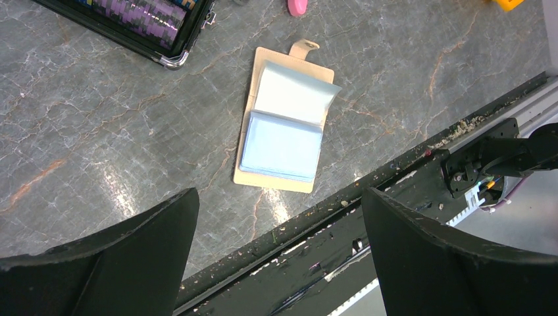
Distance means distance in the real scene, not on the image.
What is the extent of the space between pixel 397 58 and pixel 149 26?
32.5cm

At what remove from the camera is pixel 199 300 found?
0.322 metres

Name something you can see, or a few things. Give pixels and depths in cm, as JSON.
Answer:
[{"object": "light blue card", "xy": [281, 146], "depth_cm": 33.4}, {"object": "holder", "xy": [271, 184], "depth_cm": 34.0}]

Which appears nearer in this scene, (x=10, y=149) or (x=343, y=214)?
(x=10, y=149)

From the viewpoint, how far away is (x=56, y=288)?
0.056 metres

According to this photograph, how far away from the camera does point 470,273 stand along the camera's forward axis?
0.209 feet

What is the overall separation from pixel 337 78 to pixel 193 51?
0.596ft

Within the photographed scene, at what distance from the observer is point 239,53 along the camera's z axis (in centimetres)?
31.9

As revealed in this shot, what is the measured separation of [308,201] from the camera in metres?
0.367

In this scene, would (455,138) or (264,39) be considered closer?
(264,39)

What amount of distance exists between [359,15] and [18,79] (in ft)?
1.238

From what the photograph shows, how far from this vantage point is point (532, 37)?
533 millimetres

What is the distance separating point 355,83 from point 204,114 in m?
0.204

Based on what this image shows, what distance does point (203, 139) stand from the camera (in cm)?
31.0

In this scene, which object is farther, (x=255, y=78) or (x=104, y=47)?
(x=255, y=78)

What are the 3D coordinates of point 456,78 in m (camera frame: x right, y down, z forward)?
(0.281, -0.132, 0.460)

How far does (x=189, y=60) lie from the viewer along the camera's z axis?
29.8 cm

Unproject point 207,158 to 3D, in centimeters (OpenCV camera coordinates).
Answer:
(-8.4, -0.1, 31.3)
